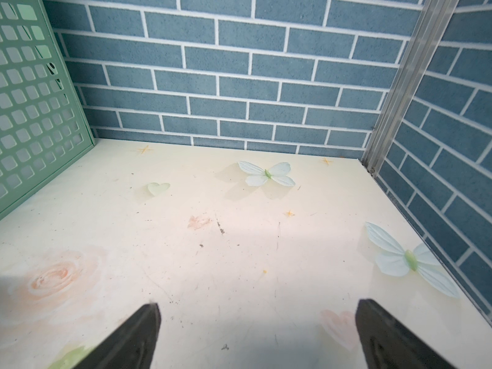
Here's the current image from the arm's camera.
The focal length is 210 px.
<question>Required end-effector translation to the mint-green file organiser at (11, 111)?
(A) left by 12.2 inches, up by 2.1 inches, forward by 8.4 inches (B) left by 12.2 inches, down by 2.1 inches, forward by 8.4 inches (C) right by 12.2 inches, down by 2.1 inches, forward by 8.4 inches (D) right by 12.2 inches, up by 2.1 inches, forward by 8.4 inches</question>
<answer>A</answer>
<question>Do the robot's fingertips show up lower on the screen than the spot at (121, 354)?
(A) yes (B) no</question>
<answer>B</answer>
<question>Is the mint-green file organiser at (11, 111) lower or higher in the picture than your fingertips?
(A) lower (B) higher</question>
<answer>B</answer>
